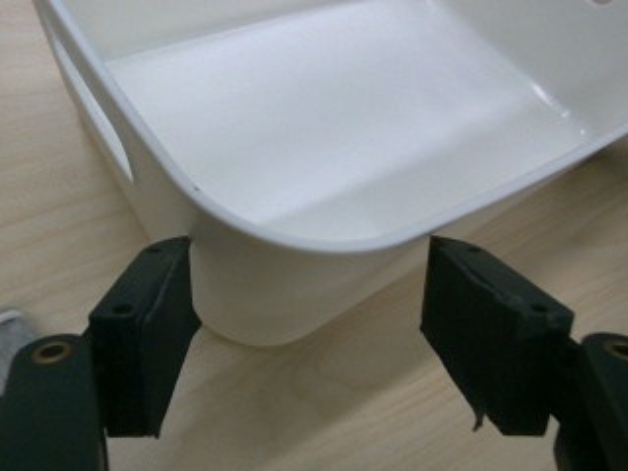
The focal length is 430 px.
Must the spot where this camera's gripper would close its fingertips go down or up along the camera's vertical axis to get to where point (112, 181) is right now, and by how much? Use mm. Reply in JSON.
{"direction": "up", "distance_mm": 31}

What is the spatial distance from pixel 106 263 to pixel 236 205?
61 mm

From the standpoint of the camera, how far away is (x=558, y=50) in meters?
0.269

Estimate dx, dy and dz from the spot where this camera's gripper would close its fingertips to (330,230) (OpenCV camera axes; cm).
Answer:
(0.8, -0.9, 8.5)

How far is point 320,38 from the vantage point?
26.1 centimetres

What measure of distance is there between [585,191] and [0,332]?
11.52 inches

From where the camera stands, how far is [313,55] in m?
0.252

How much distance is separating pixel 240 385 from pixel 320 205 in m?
0.090

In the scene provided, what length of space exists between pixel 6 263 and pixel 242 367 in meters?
0.101

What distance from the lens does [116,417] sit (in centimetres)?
6.7

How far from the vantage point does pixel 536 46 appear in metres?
0.275

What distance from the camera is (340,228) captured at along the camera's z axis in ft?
0.655

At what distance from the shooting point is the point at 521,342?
0.073m

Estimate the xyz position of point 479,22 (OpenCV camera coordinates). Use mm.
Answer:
(109, -141, 291)

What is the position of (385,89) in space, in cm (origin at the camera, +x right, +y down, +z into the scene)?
(4.1, -8.5, 25.2)

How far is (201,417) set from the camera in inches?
5.75

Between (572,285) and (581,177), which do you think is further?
(581,177)

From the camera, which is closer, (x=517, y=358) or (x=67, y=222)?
(x=517, y=358)

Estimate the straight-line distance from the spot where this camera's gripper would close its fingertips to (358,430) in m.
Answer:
0.081

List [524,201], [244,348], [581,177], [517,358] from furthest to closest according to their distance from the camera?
[581,177] → [524,201] → [244,348] → [517,358]

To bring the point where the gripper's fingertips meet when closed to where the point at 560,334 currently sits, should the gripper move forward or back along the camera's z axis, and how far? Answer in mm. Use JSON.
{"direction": "back", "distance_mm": 41}

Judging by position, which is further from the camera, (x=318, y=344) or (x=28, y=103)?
(x=28, y=103)

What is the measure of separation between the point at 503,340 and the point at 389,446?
0.100 metres

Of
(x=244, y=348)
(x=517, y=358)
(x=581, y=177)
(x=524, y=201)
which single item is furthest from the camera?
(x=581, y=177)

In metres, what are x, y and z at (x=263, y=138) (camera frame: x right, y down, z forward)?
(-0.026, -0.049, 0.214)

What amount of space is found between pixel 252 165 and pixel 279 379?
0.329 ft

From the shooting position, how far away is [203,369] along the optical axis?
0.154m
